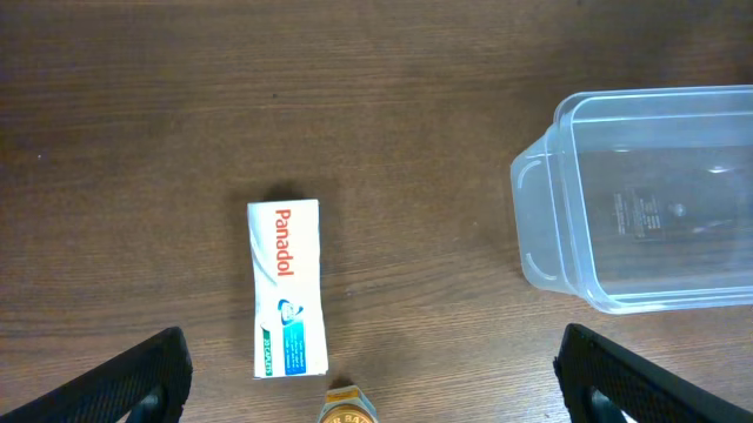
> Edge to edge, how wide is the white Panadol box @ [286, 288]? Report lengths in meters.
Approx. 0.045 meters.
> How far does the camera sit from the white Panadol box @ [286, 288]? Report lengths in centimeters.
Approx. 26.2 centimeters.
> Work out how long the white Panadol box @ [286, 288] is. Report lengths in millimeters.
Approx. 119 millimeters.
